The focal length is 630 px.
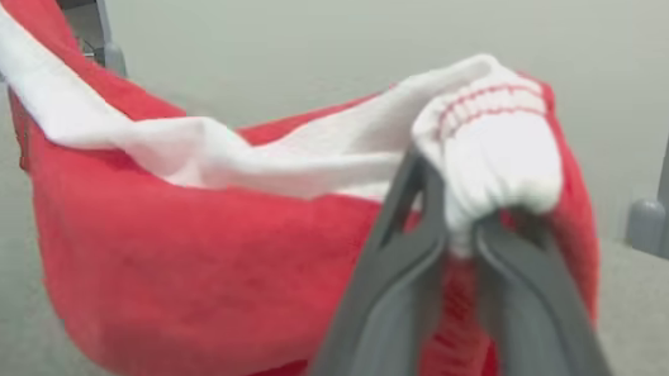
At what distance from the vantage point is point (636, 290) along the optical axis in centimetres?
34.3

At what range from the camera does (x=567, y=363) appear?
0.061 metres

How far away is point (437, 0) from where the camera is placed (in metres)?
0.725

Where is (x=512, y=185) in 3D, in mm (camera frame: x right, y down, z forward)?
(22, 0, 75)

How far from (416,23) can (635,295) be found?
1.657 ft

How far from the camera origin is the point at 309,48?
2.958 ft

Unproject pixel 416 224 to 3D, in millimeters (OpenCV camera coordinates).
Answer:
(11, 5, 83)

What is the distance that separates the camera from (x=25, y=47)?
0.714 feet

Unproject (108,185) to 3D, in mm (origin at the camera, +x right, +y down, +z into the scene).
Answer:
(-55, -1, 170)

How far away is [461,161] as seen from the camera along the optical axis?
8.0cm

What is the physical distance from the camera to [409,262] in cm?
7.5

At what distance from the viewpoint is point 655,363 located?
0.291 metres

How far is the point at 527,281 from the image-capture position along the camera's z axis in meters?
0.068
